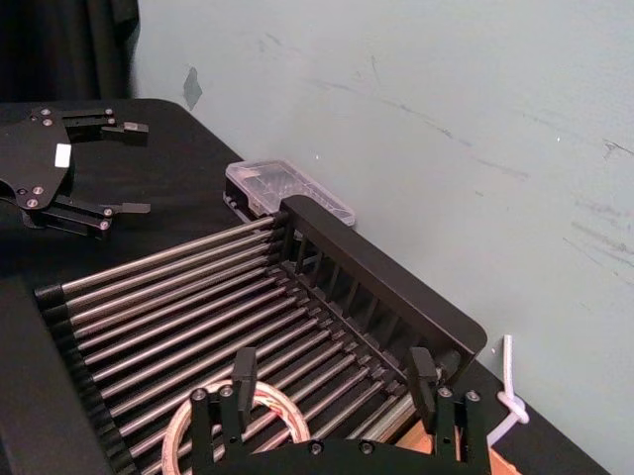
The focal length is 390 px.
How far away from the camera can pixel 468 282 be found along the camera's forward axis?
1.224 feet

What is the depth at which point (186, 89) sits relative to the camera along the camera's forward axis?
734 millimetres

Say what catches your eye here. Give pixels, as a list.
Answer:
- white ring (214, 425)

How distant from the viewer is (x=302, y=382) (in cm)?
31.6

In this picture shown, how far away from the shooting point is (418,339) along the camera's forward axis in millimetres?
300

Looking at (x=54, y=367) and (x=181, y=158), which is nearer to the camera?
(x=54, y=367)

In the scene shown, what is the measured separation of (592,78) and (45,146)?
1.238 ft

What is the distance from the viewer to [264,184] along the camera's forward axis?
1.529ft

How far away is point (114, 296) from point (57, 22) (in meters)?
0.76

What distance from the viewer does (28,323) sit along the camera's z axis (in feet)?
0.71

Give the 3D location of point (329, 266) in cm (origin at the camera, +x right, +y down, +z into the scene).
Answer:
(0.9, 2.3, 37.8)

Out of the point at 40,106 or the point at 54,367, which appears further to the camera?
the point at 40,106

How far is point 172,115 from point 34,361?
60.4 centimetres

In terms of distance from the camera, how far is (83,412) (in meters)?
0.18

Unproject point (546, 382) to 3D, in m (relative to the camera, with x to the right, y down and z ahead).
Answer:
(0.197, 0.121, 0.336)

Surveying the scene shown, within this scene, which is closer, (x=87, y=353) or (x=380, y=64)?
(x=87, y=353)

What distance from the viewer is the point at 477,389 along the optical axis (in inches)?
13.69

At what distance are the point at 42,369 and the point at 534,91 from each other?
1.191ft
